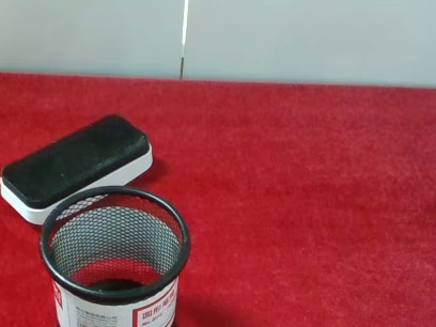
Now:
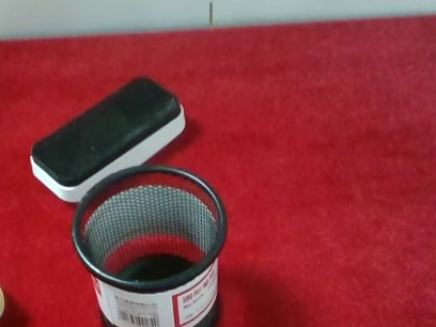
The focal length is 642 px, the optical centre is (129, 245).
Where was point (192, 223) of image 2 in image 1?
[155, 248]
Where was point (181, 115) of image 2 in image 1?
[149, 153]
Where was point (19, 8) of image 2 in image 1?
[0, 42]
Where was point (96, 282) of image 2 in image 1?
[58, 293]
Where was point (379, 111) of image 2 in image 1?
[333, 167]
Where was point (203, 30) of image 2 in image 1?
[174, 81]
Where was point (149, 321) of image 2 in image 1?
out of view
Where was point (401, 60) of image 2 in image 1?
[354, 124]
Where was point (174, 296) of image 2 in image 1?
[135, 310]
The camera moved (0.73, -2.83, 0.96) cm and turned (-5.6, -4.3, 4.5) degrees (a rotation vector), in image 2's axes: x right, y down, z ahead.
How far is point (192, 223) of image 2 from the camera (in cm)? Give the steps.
Same point in image 1: (155, 248)
Lens distortion: small
Without the rotation = (155, 248) rotated by (5.6, 4.3, -4.5) degrees = (201, 181)
Disparity in y = 181 - 223 = -42 px
Pixels from centre = 181 - 245 = -64 px
Depth = (focal length · move down - pixels from centre · move ahead) / disparity = (642 · (-2.83) - (-64) · 0.96) / (-42) = (-1816.86 - (-61.44)) / (-42) = -1755.42 / (-42) = 41.8 cm
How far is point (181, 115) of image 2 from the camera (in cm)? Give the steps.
Same point in image 1: (149, 153)
Lens distortion: small
Without the rotation = (149, 153) rotated by (5.6, 4.3, -4.5) degrees = (188, 84)
Disparity in y = 84 - 115 = -31 px
Pixels from centre = 84 - 245 = -161 px
Depth = (focal length · move down - pixels from centre · move ahead) / disparity = (642 · (-2.83) - (-161) · 0.96) / (-31) = (-1816.86 - (-154.56)) / (-31) = -1662.3 / (-31) = 53.6 cm
